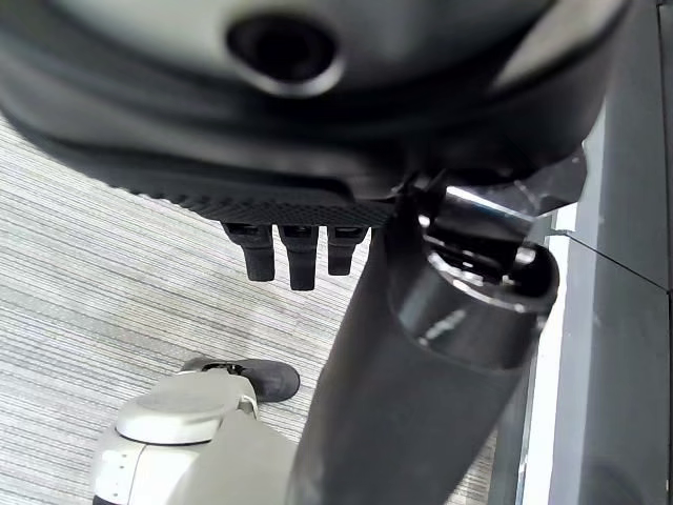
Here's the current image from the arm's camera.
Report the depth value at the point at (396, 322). The point at (396, 322) is at a depth of 7.1cm.
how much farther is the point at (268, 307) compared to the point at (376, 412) The additional distance from the camera to the point at (268, 307), beyond the point at (376, 412), is 50.9cm.
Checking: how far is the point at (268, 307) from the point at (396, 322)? A string stretched from the point at (268, 307) to the point at (396, 322) would measure 54.7cm.
